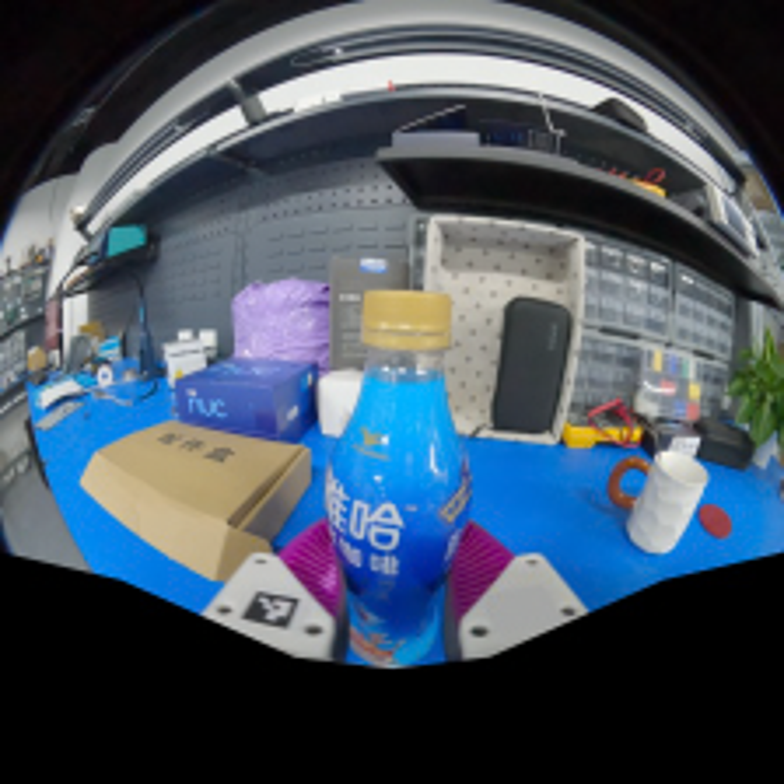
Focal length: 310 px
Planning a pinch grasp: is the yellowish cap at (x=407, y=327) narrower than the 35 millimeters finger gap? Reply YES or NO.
YES.
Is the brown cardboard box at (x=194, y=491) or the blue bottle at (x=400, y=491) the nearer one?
The blue bottle, by the look of it.
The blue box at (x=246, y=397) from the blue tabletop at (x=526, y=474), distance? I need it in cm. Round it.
It's about 39 centimeters.
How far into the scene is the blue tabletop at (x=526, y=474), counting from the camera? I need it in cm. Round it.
38 centimeters, roughly.
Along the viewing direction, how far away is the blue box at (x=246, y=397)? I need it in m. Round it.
Roughly 0.38 meters.
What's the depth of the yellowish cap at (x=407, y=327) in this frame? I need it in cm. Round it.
I'd say 8 centimeters.
